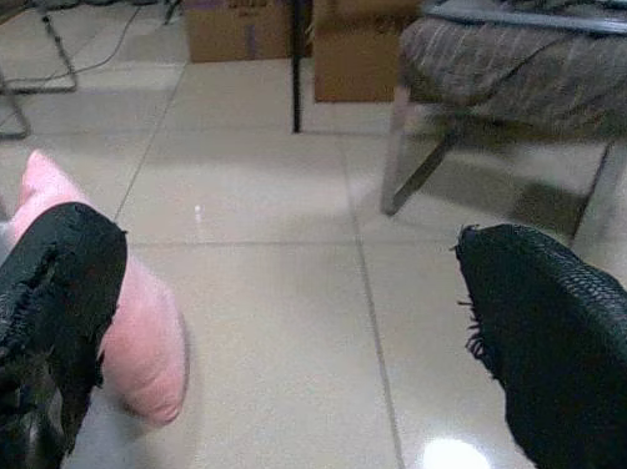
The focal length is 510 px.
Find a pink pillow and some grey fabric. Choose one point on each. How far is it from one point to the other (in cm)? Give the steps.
Pink pillow: pixel (145, 363), depth ≈ 69.8 cm
Grey fabric: pixel (556, 81), depth ≈ 73.2 cm
Offset in the image plane ≈ 70.7 cm
Depth offset = 73.2 − 69.8 = 3.4 cm
Distance = √(offset in the image plane² + depth offset²) = √(70.7² + 3.4²) = 70.8 cm
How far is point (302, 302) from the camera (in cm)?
89.6
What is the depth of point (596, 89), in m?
0.705
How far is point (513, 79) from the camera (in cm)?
76.5
